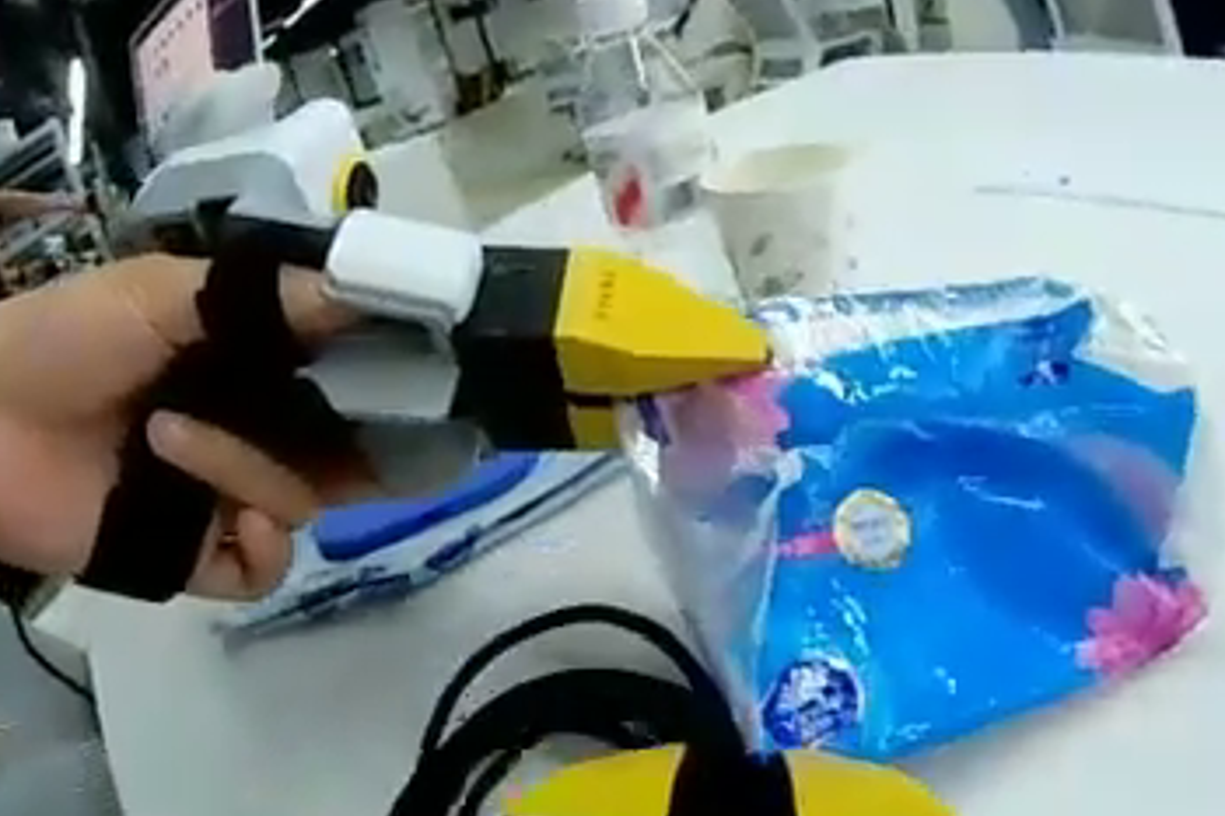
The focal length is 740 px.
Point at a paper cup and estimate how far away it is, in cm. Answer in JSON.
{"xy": [778, 201], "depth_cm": 28.6}
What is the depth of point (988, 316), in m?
0.176
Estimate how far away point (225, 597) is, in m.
0.165
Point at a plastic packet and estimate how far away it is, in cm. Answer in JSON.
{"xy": [911, 527], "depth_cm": 15.5}
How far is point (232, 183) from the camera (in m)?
0.149
